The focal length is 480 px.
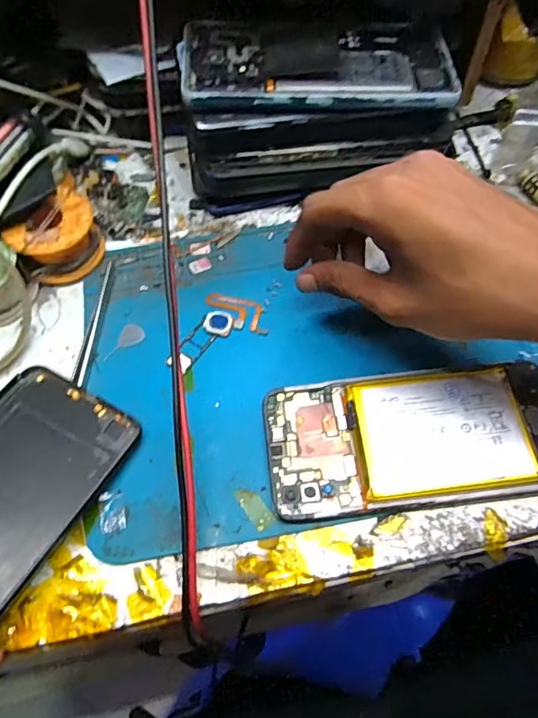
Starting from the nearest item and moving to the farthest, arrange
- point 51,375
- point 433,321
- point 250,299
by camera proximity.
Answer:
point 433,321
point 51,375
point 250,299

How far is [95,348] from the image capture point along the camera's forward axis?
28.9cm

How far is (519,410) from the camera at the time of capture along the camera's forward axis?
0.251m

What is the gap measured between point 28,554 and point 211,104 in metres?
0.252

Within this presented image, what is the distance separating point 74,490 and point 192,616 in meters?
0.086

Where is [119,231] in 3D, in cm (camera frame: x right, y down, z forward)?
(-10.0, -8.5, 33.5)

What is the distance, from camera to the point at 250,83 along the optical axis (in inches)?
11.15

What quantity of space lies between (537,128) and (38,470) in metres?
0.408

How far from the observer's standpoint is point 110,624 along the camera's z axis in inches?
8.66

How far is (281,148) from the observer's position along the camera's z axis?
30.2cm

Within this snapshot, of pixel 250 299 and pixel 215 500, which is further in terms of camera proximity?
pixel 250 299

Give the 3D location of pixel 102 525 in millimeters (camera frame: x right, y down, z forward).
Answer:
(-83, 84, 241)

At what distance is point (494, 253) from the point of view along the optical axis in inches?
7.47

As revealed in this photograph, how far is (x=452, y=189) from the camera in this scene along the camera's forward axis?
19.8cm

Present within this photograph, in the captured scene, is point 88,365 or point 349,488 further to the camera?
point 88,365

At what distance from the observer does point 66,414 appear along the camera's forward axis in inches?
10.40

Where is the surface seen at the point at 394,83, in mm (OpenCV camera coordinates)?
(72, -158, 287)

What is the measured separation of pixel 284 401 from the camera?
0.263 metres

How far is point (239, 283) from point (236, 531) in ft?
0.504

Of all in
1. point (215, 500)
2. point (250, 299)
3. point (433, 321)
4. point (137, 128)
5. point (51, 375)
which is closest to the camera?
point (433, 321)

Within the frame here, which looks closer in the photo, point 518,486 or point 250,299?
point 518,486

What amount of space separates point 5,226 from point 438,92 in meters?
0.264

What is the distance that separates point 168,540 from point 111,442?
0.060 metres
